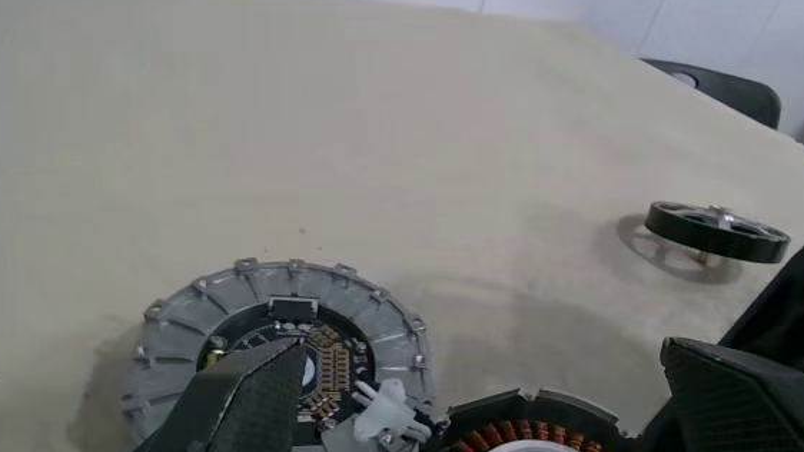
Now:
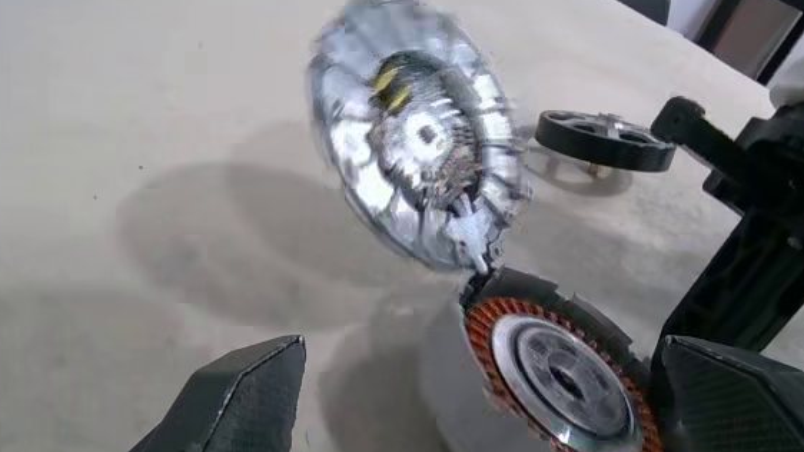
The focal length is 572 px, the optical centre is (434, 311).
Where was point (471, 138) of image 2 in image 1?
moved
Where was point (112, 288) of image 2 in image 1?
hidden
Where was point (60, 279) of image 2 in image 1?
hidden
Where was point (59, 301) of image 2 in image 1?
hidden
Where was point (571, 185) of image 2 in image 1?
[680, 271]
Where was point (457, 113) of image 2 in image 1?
moved
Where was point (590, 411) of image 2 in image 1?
moved
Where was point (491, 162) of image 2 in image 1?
moved
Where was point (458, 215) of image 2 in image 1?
moved
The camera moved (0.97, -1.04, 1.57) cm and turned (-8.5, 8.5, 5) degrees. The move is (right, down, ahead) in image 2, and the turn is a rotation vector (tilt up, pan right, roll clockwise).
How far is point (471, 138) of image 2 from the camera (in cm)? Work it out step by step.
Match in image 1: it moved, so can't triangulate
Depth ≈ 17.0 cm
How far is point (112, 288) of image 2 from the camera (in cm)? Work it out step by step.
Match in image 1: hidden, so can't triangulate
Depth ≈ 14.2 cm
